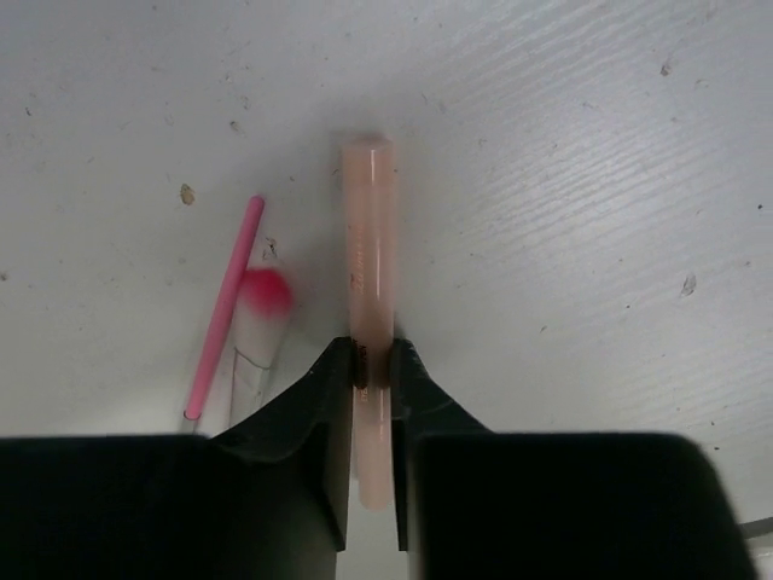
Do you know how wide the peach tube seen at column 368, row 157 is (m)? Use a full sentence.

The width of the peach tube seen at column 368, row 157 is 0.013 meters.

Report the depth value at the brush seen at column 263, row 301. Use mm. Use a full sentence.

Along the camera's viewing axis, the brush seen at column 263, row 301 is 140 millimeters out.

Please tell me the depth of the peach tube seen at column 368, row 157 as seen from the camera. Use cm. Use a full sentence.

Seen from the camera, the peach tube seen at column 368, row 157 lies at a depth of 11.6 centimeters.

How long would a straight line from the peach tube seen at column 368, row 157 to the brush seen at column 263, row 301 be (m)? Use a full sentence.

The distance separating the peach tube seen at column 368, row 157 and the brush seen at column 263, row 301 is roughly 0.053 meters.

